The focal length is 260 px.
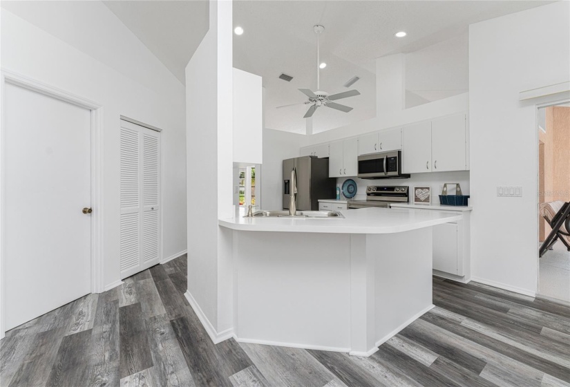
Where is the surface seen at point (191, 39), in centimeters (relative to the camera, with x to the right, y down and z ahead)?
(-125, -206, 343)

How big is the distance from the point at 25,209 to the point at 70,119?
0.95 meters

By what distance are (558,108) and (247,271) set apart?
130 inches

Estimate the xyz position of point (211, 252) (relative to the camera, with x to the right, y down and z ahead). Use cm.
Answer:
(-58, 46, 202)

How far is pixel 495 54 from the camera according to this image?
9.36 feet

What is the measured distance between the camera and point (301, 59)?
4.10 m

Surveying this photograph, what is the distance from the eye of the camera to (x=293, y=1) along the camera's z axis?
109 inches

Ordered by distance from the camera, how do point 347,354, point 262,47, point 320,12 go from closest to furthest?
point 347,354 < point 320,12 < point 262,47

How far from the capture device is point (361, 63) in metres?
4.20

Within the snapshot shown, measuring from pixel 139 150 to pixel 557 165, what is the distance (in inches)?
185

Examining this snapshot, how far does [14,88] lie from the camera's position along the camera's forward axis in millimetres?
2064

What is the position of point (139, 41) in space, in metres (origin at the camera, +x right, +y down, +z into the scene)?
(-1.92, -1.99, 3.38)

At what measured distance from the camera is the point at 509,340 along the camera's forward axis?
1.85 metres

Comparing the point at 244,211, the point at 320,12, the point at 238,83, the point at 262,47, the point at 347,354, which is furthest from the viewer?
the point at 262,47

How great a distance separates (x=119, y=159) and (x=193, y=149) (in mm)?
1170

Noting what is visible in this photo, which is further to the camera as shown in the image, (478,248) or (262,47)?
(262,47)

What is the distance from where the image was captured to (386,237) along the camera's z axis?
1.84 meters

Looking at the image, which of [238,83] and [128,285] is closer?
[238,83]

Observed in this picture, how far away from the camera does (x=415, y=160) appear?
12.4ft

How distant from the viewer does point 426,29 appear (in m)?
3.22

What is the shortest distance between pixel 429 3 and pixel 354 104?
3619 millimetres

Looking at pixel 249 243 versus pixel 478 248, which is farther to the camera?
pixel 478 248

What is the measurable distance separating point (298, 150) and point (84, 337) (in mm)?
4858
